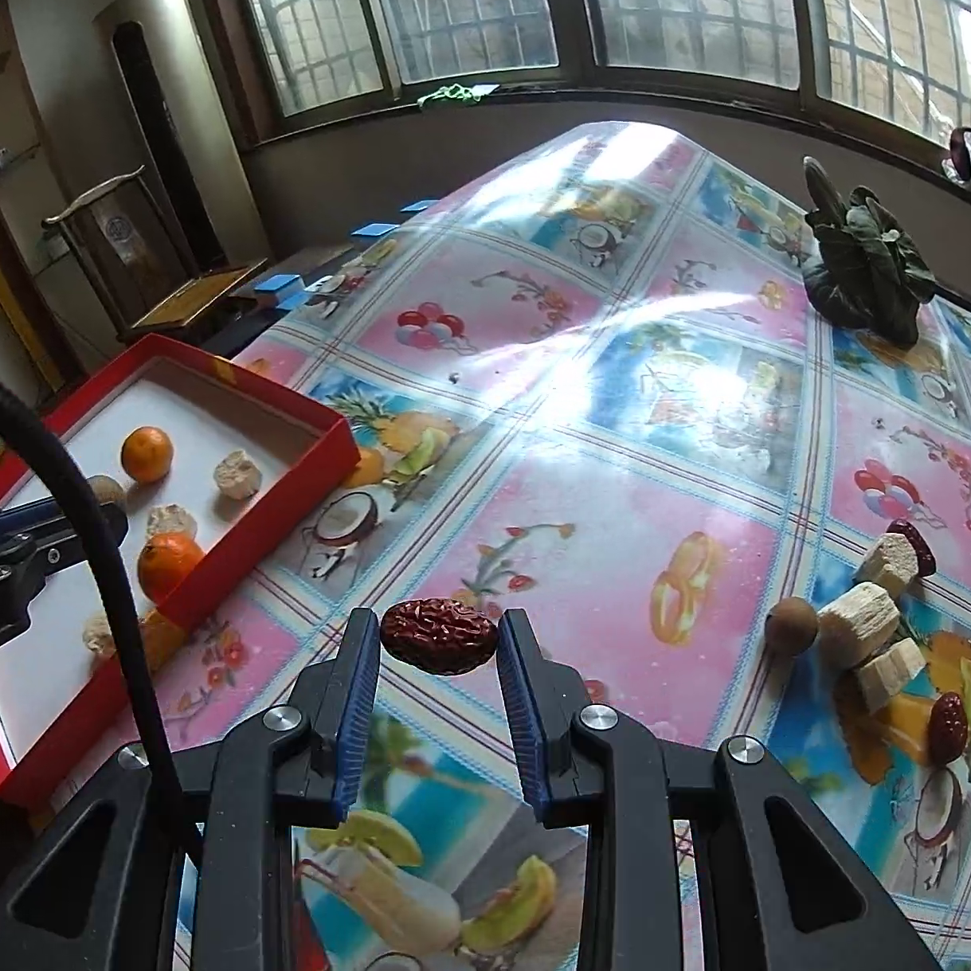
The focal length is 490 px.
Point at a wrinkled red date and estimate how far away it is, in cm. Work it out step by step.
Pixel: (440, 639)
Endpoints: (438, 597), (438, 675)
Size in pixels = 675 - 597 = 78 px
Real size ≈ 1.9 cm
Distance = focal length · real size / size in pixels = 490 · 1.9 / 78 = 11.9 cm
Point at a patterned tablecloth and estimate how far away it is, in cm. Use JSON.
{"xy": [585, 494], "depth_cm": 21.2}
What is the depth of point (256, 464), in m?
0.261
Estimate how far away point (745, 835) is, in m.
0.046
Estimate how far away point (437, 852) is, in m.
0.129
